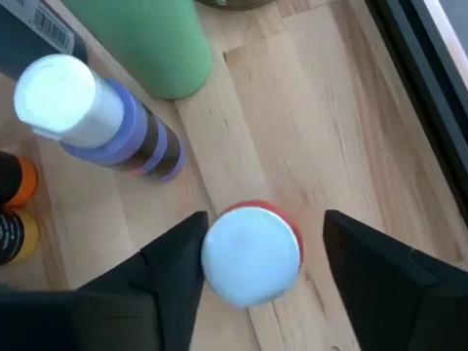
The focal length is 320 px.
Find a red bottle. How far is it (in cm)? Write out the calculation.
Pixel: (252, 258)
Opposite edges: (202, 253), (302, 253)
Size in pixels = 302 − 202 = 100 px
Physical size ≈ 2.7 cm
Depth = focal length × physical size / size in pixels = 320 × 2.7 / 100 = 8.6 cm
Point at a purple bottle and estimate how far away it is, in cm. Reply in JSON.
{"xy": [118, 132], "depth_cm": 11.6}
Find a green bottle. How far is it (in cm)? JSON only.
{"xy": [143, 39], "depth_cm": 13.4}
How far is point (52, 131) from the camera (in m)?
0.10
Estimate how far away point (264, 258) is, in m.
0.09
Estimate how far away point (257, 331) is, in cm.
17.4
